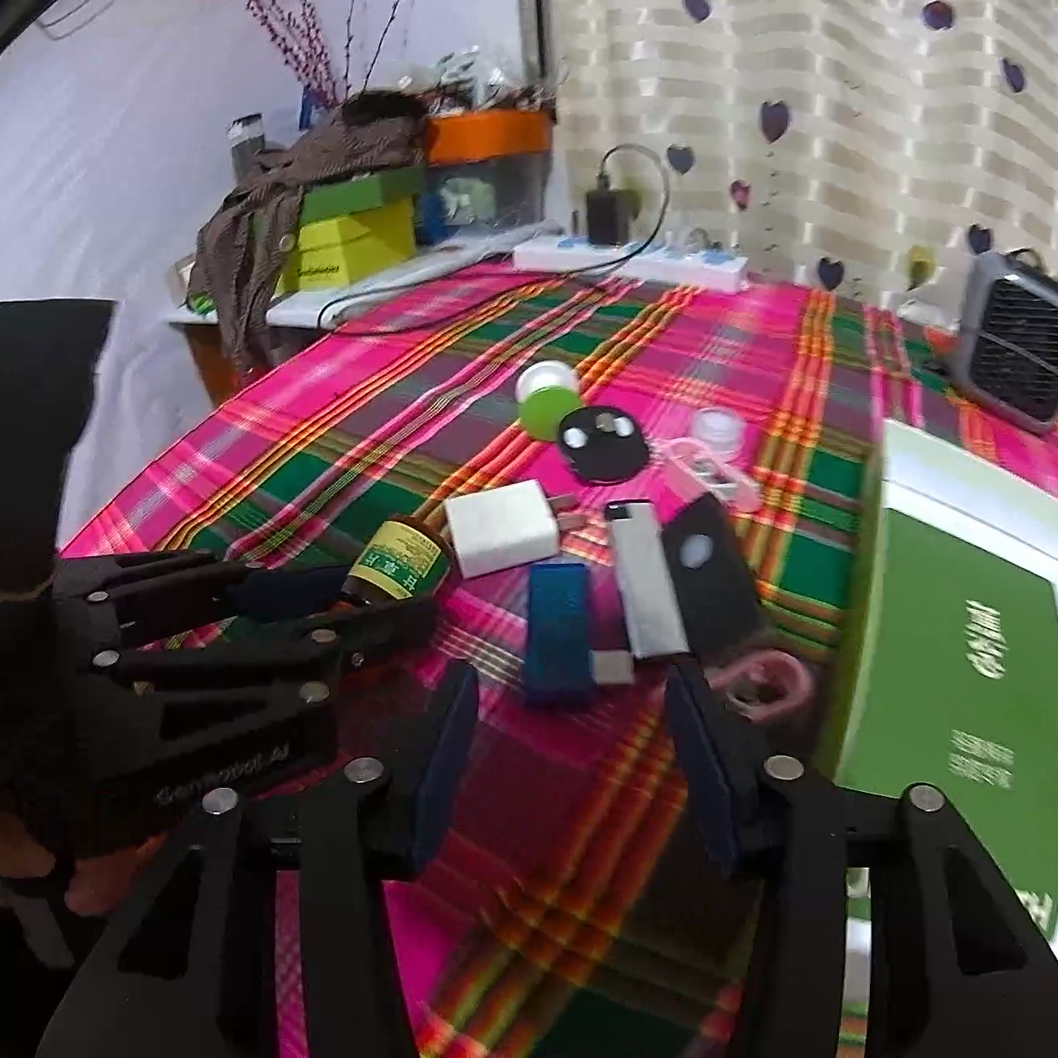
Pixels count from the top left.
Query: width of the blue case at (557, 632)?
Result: 2.1 centimeters.
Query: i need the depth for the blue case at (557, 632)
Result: 16.2 centimeters.
